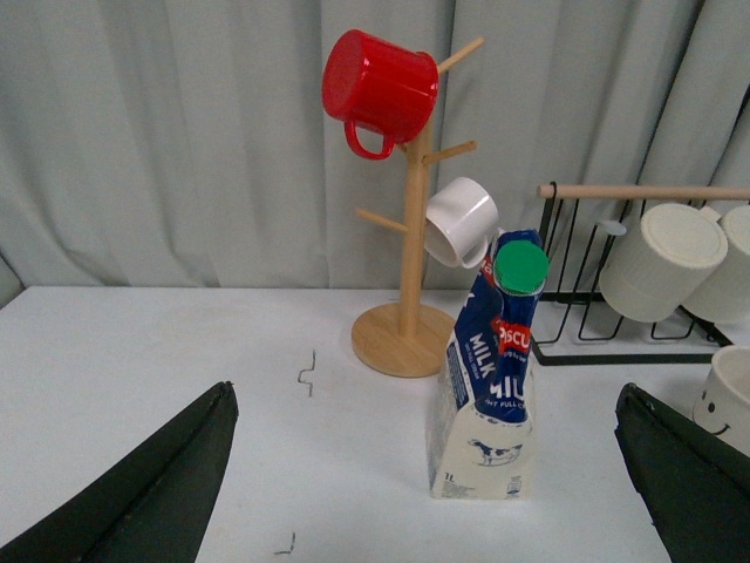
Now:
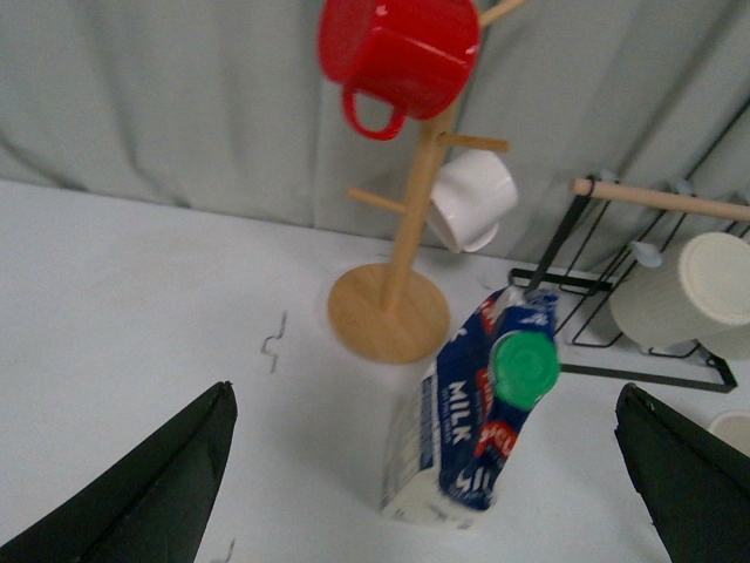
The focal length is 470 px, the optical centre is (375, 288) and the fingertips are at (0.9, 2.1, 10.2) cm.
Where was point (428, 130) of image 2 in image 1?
[413, 156]
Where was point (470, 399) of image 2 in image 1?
[489, 344]
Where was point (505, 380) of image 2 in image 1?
[507, 277]
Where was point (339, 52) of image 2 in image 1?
[338, 93]
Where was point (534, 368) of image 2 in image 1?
[527, 263]
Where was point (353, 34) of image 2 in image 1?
[347, 81]
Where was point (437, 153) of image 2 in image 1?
[424, 172]
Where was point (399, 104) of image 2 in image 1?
[387, 131]
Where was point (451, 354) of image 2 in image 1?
[467, 318]
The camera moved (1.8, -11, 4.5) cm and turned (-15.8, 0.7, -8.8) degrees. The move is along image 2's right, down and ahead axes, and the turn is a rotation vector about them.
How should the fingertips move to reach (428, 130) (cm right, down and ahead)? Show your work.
Same point in image 1: (413, 156)
Lens distortion: small
Without the rotation = (413, 156) rotated by (15.8, -0.7, 8.8) degrees = (445, 9)
Disparity in y = 9 - 130 = -121 px
Pixels from centre = 9 - 288 = -279 px
Depth = (focal length * move down - pixels from centre * move ahead) / disparity = (470 * (-11) - (-279) * 4.5) / (-121) = (-5170 - (-1255.5)) / (-121) = -3914.5 / (-121) = 32.4 cm
Right of the camera = (x - centre x) * depth / focal length = (428 - 375) * 32.4 / 470 = 3.7 cm
Down from the camera = (y - centre y) * depth / focal length = (130 - 288) * 32.4 / 470 = -10.9 cm
Offset = (right, down, depth) - fingertips = (3.7, -10.9, 32.4) - (0.9, 2.1, 10.2) = (2.8, -13.0, 22.2) cm
Between the fingers? no
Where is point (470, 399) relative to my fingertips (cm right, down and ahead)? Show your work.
Same point in image 1: (489, 344)
Lens distortion: small
Without the rotation = (489, 344) rotated by (15.8, -0.7, 8.8) degrees = (483, 231)
Disparity in y = 231 - 399 = -168 px
Pixels from centre = 231 - 288 = -57 px
Depth = (focal length * move down - pixels from centre * move ahead) / disparity = (470 * (-11) - (-57) * 4.5) / (-168) = (-5170 - (-256.5)) / (-168) = -4913.5 / (-168) = 29.2 cm
Right of the camera = (x - centre x) * depth / focal length = (470 - 375) * 29.2 / 470 = 5.9 cm
Down from the camera = (y - centre y) * depth / focal length = (399 - 288) * 29.2 / 470 = 6.9 cm
Offset = (right, down, depth) - fingertips = (5.9, 6.9, 29.2) - (0.9, 2.1, 10.2) = (5.0, 4.8, 19.0) cm
Between the fingers? no
